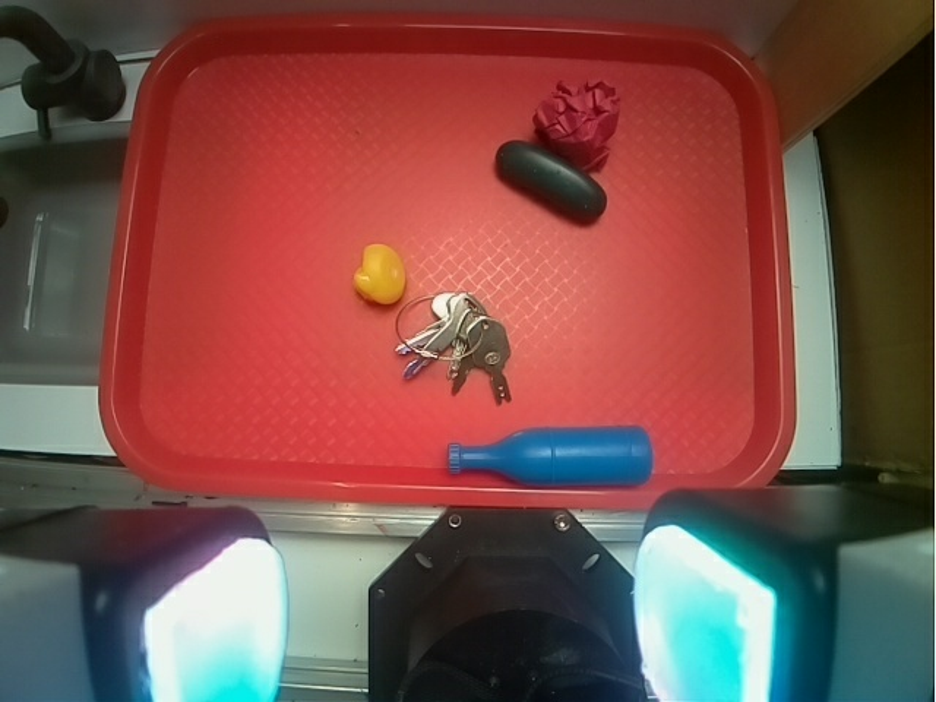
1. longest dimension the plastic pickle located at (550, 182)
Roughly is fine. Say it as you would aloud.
seven centimetres
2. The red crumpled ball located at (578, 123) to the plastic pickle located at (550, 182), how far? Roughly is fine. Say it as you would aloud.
four centimetres
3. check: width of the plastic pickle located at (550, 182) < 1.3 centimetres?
no
